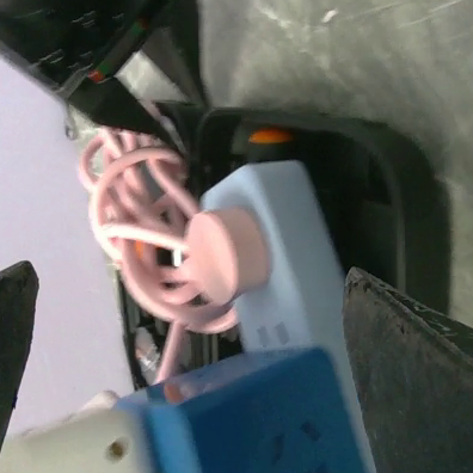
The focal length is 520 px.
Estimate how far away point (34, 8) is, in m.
0.20
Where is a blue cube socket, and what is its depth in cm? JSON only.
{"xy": [245, 419], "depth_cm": 15.3}
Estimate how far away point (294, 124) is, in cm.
21.7
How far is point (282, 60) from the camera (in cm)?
26.4
